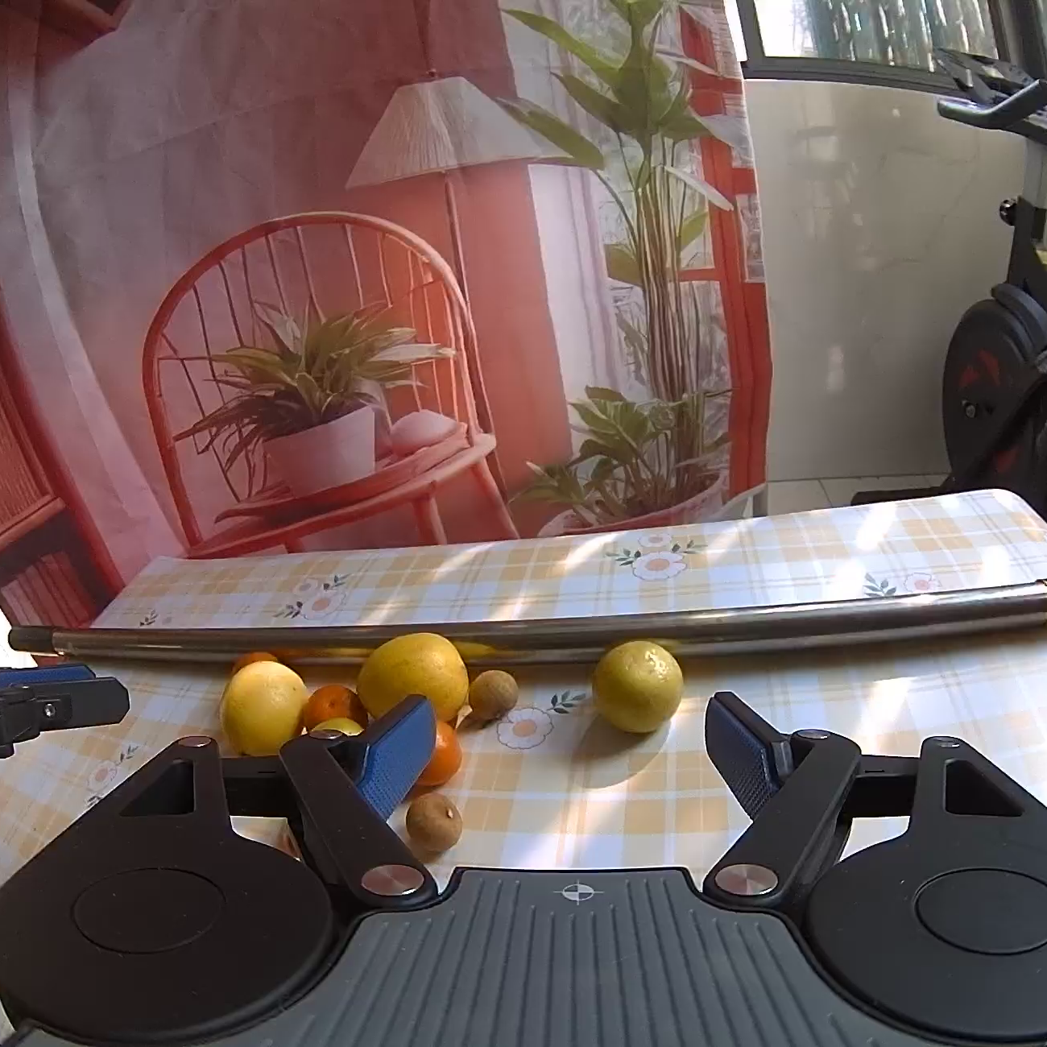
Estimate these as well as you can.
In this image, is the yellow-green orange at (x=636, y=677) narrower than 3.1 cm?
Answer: No
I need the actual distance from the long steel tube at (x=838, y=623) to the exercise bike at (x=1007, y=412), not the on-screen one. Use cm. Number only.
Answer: 88.1
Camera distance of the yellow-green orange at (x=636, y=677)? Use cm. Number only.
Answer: 29.2
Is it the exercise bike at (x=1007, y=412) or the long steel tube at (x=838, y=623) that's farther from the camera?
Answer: exercise bike
